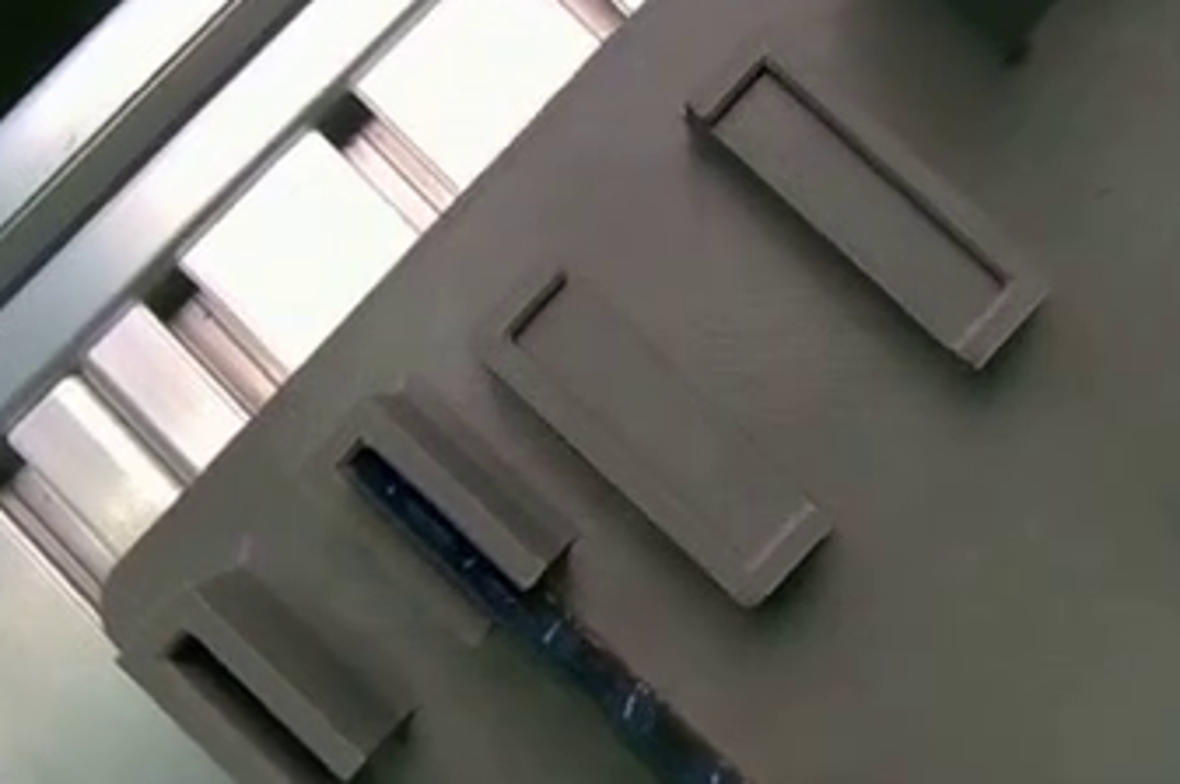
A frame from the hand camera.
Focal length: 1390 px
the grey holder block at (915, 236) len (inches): 2.2
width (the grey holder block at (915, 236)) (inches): 0.7
